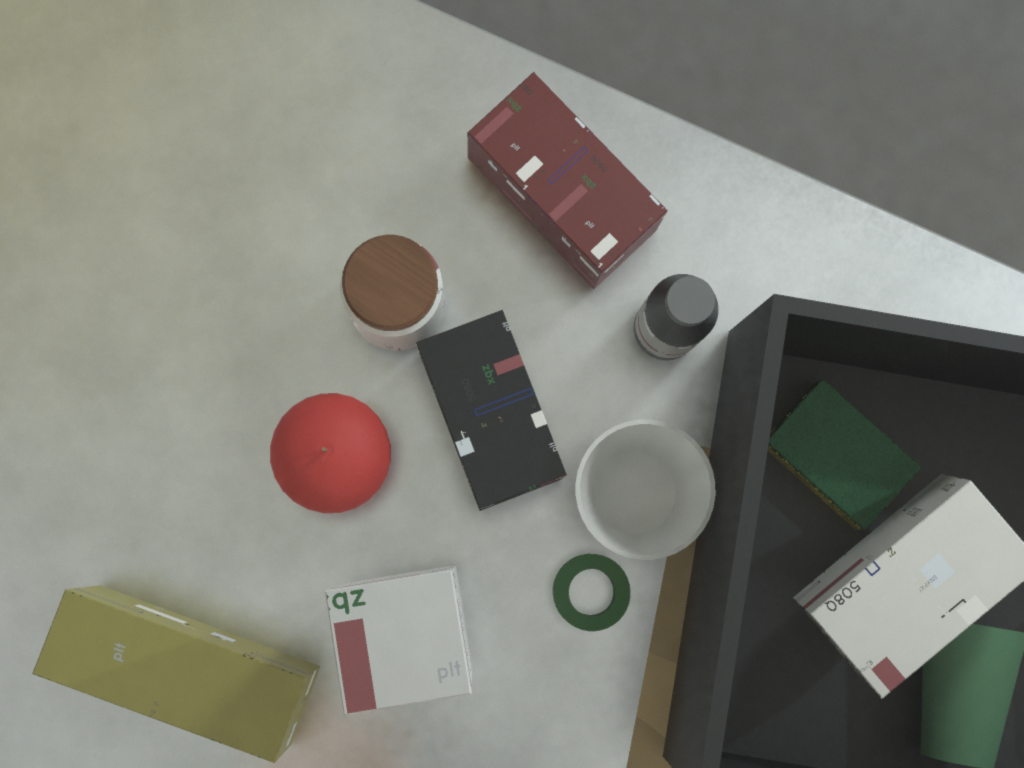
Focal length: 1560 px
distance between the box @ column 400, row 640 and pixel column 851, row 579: 11.4 inches
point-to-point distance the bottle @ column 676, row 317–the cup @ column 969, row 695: 12.5 inches
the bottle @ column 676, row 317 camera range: 38.5 inches
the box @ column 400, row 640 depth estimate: 34.9 inches
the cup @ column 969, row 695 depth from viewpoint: 40.2 inches
